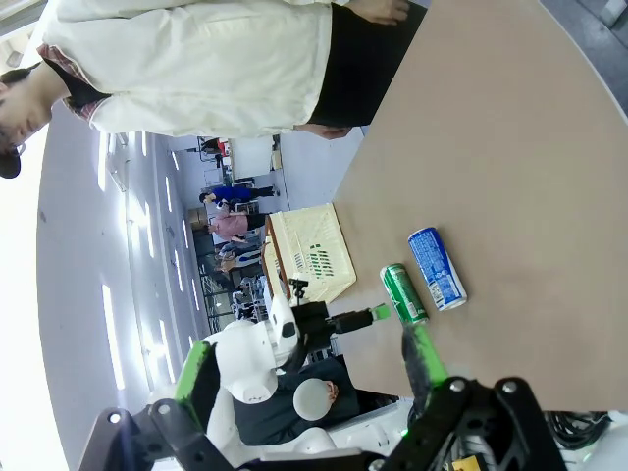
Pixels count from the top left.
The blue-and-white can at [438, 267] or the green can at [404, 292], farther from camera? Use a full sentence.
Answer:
Between the blue-and-white can at [438, 267] and the green can at [404, 292], the more distant from the lens is the green can.
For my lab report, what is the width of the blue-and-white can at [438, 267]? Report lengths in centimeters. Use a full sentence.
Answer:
A gripper closing on the blue-and-white can at [438, 267] needs an opening of about 5.0 centimeters.
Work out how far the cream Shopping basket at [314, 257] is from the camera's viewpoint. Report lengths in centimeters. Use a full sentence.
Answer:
The camera sees the cream Shopping basket at [314, 257] at a depth of 99.0 centimeters.
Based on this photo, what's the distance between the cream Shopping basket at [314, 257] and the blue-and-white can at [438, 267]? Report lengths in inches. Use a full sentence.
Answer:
Between the cream Shopping basket at [314, 257] and the blue-and-white can at [438, 267], the distance is 19.5 inches.
